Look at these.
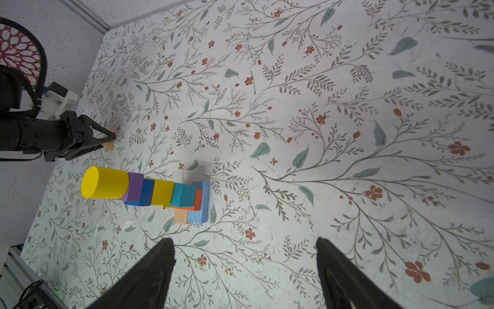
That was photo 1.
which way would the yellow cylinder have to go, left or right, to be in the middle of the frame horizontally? right
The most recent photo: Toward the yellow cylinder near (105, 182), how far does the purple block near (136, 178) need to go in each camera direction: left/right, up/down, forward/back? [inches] 1 left, then 0 down, then 1 back
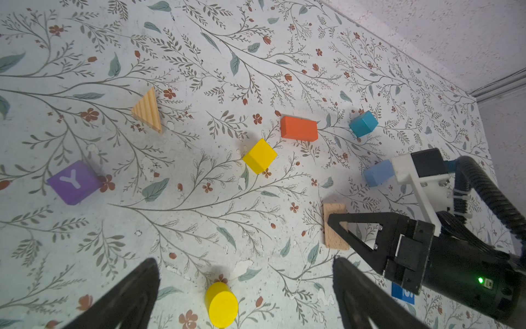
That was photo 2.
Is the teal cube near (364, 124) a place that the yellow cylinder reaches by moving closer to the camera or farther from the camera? farther
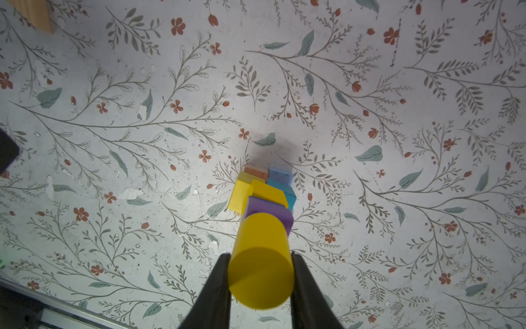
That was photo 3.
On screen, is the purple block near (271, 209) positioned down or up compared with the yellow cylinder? up
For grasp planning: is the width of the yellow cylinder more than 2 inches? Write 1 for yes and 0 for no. 0
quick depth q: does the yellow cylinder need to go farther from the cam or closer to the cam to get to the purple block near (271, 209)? farther
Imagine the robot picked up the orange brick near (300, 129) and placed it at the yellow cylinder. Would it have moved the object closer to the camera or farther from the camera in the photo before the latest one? closer
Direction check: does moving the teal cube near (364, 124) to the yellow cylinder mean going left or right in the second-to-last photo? left
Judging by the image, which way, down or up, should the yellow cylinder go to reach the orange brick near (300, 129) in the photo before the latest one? up
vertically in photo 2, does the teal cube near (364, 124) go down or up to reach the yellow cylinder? down
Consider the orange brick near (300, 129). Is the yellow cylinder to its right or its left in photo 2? left
